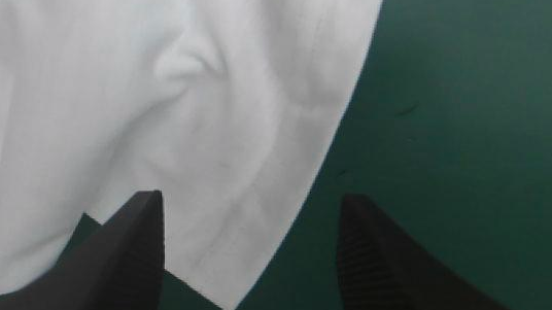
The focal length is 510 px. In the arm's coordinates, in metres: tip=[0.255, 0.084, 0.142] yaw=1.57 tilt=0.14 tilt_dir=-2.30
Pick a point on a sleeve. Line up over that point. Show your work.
Sleeve: pixel (225, 275)
Going straight down, the gripper lands at: (267, 142)
Error right in the image ≈ -0.014 m
Error up in the image ≈ -0.054 m
Image right, in the arm's axes = (cos(yaw), sin(yaw)) = (cos(1.57), sin(1.57)) = (0.001, 1.000)
Image up, in the arm's axes = (-sin(yaw), cos(yaw)) = (-1.000, 0.001)
Move = error right × image right + error up × image up = -0.014 × (0.001, 1.000) + (-0.054) × (-1.000, 0.001) = (0.054, -0.014) m
Goal = tip + move = (0.255, 0.084) + (0.054, -0.014) = (0.309, 0.070) m
Distance to move = √(0.054² + (-0.014)²) = 0.056 m
Lined up already (within 0.02 m)? 0.056 ≥ 0.02, so no
